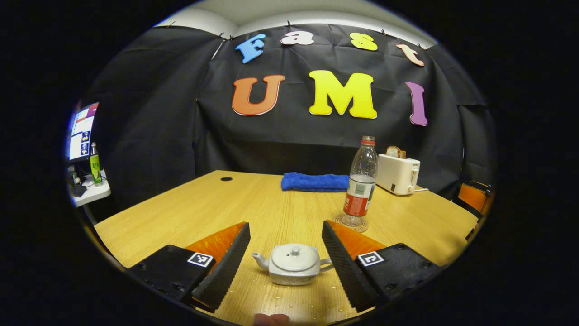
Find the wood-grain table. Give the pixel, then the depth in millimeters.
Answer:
(253,204), 370 millimeters

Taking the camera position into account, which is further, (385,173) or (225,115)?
(225,115)

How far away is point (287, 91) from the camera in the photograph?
0.654 meters

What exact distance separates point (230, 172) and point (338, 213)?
21.86 inches

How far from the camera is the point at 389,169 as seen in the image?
19.65 inches

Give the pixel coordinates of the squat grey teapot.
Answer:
(291, 264)

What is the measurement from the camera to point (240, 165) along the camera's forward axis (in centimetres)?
72.7

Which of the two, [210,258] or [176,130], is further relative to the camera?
[176,130]

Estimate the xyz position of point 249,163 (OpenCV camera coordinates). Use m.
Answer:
(-0.200, -0.008, 0.715)

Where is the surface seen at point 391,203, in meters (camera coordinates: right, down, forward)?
(0.339, 0.148, 0.372)

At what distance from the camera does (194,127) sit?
0.678m

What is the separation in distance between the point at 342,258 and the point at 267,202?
1.083ft

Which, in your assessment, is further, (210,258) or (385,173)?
(385,173)

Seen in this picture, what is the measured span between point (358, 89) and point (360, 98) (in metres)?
0.063

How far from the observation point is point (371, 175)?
0.250 meters

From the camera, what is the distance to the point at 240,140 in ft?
2.293

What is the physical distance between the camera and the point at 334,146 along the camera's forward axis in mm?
635

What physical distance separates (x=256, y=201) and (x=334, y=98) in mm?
624

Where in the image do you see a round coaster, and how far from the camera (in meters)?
[361, 228], 0.255 meters

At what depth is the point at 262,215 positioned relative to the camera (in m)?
0.315
